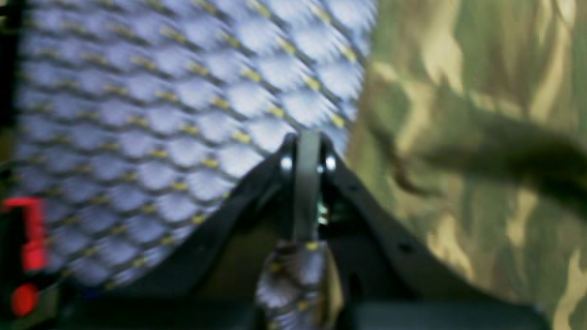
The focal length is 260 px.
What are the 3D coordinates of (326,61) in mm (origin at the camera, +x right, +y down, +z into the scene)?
(20, -63, 156)

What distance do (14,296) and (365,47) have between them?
11.68 inches

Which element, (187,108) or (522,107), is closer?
(522,107)

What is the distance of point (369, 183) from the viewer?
6.01 inches

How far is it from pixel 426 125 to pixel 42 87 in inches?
10.82

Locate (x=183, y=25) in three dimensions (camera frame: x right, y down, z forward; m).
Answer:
(-0.073, -0.092, 0.172)

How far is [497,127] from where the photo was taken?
0.446 feet

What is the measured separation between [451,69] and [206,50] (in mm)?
149

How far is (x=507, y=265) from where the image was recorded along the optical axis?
0.140 m

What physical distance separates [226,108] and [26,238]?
0.186 m

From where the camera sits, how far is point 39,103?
0.199 m

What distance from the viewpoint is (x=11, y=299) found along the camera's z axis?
0.184 meters

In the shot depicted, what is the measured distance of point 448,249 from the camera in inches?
5.71

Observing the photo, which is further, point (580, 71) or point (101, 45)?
point (101, 45)

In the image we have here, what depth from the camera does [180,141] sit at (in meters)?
0.176

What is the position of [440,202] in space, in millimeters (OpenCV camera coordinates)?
(84, 21, 144)

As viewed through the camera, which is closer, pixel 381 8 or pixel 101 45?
pixel 381 8

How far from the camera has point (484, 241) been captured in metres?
0.141

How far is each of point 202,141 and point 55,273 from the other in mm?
159

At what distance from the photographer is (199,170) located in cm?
17.3

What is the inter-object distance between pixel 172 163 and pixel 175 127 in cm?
2.4
